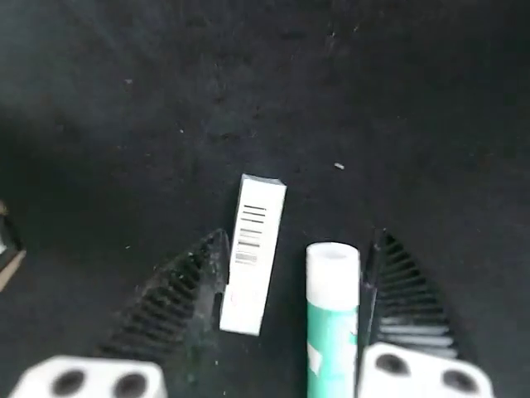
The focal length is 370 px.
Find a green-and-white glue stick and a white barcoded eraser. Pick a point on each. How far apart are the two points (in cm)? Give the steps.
Green-and-white glue stick: pixel (331, 323), depth ≈ 13.6 cm
White barcoded eraser: pixel (252, 252), depth ≈ 13.5 cm
Gap across the image ≈ 3.9 cm
Depth gap = 13.6 − 13.5 = 0.1 cm
Straight-line distance = √(gap across the image² + depth gap²) = √(3.9² + 0.1²) = 3.9 cm
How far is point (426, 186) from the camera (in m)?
0.151
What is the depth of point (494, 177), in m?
0.153
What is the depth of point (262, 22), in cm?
13.3
